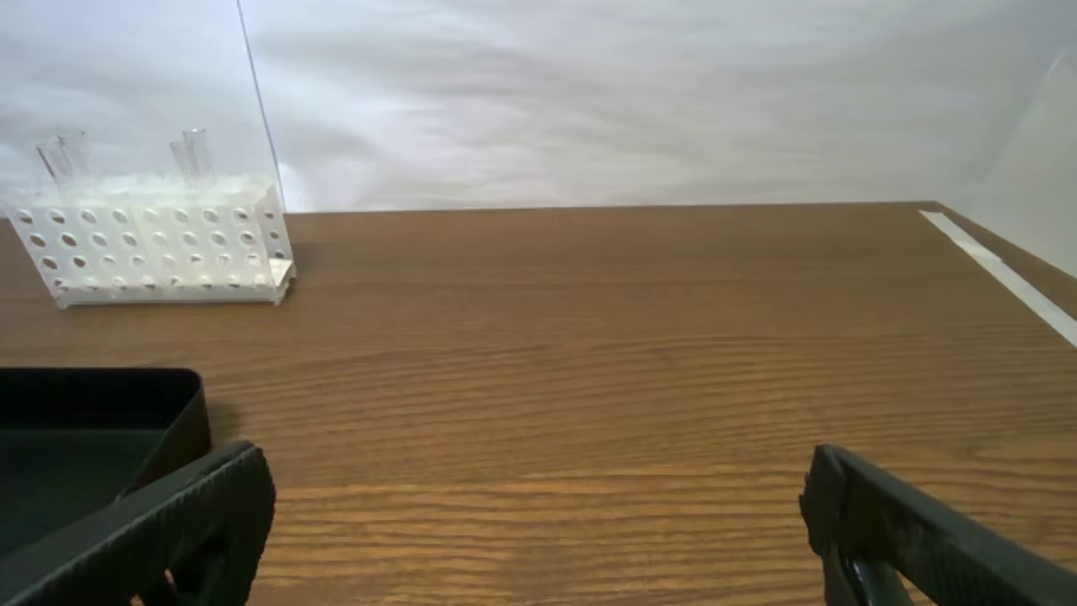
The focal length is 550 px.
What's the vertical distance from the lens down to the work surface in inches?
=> 9.8 in.
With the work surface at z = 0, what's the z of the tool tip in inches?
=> 6.7 in.
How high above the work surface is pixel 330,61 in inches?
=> 6.2 in.
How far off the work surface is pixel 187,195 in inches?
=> 3.5 in.
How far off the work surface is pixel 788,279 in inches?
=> 0.0 in.
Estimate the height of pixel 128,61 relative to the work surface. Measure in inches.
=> 6.3 in.
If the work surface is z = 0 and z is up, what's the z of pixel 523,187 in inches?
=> 1.0 in.
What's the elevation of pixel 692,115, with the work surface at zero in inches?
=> 4.1 in.
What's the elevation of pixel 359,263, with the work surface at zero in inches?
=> 0.0 in.
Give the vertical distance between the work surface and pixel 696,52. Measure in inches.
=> 6.5 in.
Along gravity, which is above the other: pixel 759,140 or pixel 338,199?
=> Pixel 759,140.
